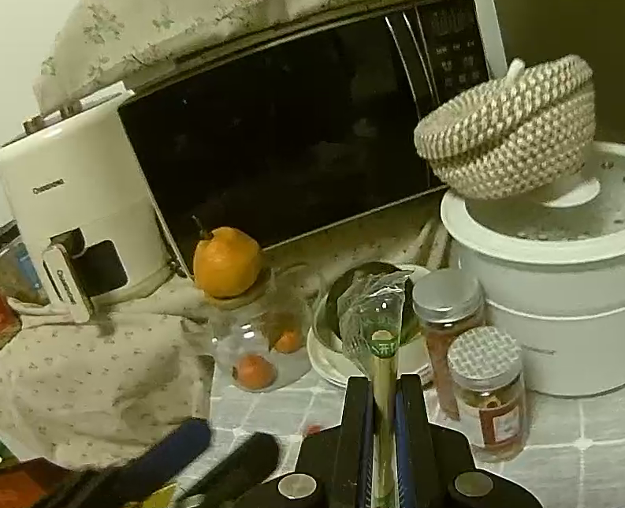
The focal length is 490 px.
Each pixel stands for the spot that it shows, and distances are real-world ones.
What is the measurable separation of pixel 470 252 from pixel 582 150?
0.13 m

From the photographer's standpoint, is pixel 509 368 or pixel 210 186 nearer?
pixel 509 368

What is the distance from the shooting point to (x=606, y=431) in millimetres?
353

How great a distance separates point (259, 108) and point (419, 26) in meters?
0.21

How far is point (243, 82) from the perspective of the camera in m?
0.52

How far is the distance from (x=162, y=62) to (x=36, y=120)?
0.28 metres

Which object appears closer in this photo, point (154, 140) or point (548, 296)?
point (548, 296)

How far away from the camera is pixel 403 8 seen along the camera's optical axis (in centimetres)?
50.4

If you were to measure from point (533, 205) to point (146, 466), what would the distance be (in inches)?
13.91

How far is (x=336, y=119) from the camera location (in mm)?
554

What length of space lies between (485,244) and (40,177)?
0.57 metres

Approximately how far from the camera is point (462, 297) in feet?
1.23

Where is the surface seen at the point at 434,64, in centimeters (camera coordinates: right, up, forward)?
(14.0, 22.7, 53.4)

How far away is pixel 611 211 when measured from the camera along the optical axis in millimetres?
345

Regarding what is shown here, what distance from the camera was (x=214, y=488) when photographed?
161 millimetres

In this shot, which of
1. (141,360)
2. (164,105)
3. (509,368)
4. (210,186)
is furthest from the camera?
(141,360)

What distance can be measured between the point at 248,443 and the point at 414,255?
52.1 cm

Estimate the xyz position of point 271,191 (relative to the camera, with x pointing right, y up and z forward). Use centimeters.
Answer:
(-5.0, 7.5, 58.4)

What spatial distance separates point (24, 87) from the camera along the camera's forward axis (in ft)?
2.53

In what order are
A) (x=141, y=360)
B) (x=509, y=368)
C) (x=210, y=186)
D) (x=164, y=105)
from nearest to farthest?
(x=509, y=368), (x=164, y=105), (x=210, y=186), (x=141, y=360)

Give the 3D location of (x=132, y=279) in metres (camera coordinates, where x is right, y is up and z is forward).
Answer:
(-0.266, -0.036, 0.680)

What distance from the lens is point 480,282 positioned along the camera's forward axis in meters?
0.38

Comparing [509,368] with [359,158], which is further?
[359,158]
